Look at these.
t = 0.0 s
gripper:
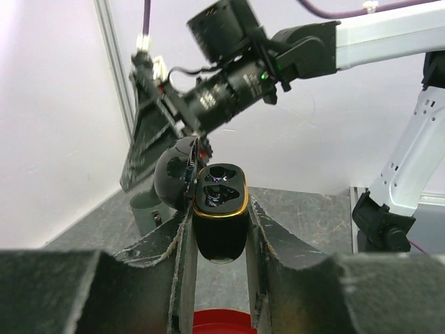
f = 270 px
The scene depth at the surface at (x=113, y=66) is 86.8 cm.
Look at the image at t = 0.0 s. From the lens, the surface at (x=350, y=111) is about 70.3 cm away.
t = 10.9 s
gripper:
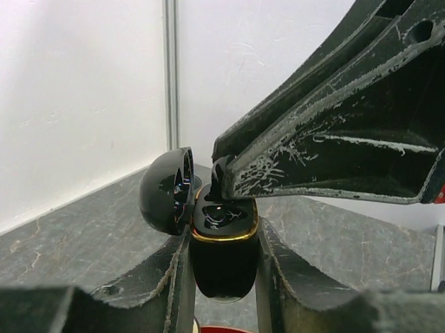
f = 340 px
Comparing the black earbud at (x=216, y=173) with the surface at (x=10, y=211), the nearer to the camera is the black earbud at (x=216, y=173).
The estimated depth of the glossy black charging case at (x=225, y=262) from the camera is 11.4 cm.
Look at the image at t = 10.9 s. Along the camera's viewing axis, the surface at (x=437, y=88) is 12.3 cm out.
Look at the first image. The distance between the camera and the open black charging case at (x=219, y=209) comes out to 10.4 cm.
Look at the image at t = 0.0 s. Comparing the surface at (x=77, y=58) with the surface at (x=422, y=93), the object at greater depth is the surface at (x=77, y=58).
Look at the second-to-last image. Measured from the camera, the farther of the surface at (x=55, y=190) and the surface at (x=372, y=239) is the surface at (x=55, y=190).
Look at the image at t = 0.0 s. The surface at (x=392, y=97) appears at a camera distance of 65.8 cm.
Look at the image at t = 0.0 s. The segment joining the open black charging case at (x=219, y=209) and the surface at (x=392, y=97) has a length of 71.3 cm.
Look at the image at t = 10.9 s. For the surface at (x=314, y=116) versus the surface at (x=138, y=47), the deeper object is the surface at (x=138, y=47).
